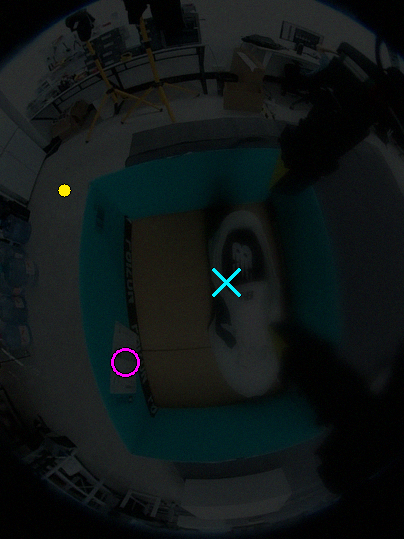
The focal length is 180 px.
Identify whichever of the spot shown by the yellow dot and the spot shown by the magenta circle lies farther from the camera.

the spot shown by the yellow dot

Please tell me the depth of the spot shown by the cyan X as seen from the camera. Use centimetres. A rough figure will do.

~26 cm

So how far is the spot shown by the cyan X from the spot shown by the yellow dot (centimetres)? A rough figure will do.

~197 cm

